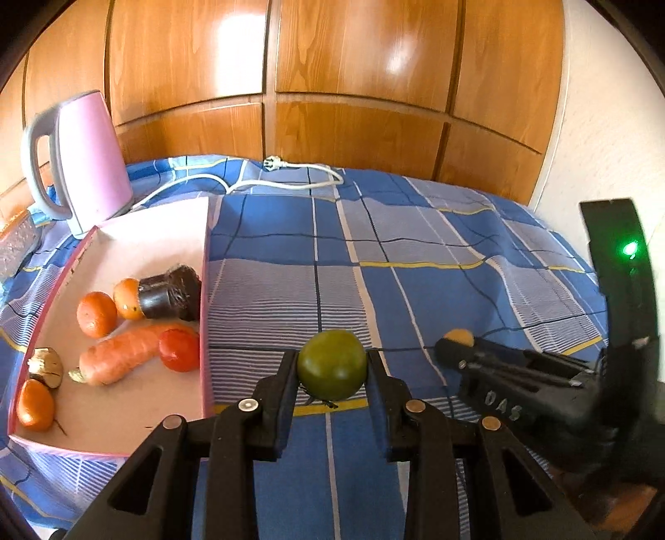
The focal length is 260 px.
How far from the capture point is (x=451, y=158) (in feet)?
1.64

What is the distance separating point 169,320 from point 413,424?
18.3 cm

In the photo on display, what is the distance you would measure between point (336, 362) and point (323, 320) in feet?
0.32

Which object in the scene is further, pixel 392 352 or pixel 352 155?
pixel 352 155

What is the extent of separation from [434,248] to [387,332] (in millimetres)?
159

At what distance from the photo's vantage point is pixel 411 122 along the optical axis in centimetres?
44.2

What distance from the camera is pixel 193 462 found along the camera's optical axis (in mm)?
60

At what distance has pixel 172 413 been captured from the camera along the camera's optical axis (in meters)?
0.12

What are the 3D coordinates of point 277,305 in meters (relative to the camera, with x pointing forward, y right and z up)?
(0.208, -0.044, -0.013)

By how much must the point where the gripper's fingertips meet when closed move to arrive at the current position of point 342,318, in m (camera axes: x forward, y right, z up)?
(0.073, 0.010, 0.011)

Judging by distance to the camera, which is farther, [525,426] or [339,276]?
[339,276]

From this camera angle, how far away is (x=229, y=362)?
0.16 metres

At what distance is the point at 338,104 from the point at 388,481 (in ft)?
1.83

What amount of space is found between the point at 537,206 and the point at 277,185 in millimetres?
765

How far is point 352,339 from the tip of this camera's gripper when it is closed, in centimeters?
2.4

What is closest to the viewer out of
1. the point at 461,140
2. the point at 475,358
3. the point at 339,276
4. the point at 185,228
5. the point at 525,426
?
the point at 525,426

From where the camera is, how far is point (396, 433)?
68 millimetres

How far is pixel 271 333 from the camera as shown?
185 mm

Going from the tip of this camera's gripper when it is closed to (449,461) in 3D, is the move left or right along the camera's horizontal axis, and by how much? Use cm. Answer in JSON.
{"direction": "right", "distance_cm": 3.2}

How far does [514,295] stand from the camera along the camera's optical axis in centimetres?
24.1

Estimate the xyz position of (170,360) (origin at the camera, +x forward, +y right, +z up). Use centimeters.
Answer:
(13.2, -10.0, -4.4)

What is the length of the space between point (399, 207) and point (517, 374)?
1.083 ft

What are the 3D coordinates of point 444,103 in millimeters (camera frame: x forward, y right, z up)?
(405, 247, 406)

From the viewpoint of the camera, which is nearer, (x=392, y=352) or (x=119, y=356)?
(x=119, y=356)

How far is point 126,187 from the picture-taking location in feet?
1.02

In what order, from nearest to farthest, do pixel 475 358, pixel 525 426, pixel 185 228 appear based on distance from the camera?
pixel 525 426 → pixel 475 358 → pixel 185 228

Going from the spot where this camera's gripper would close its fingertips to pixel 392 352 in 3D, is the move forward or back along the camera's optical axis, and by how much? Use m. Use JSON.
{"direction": "forward", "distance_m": 0.051}
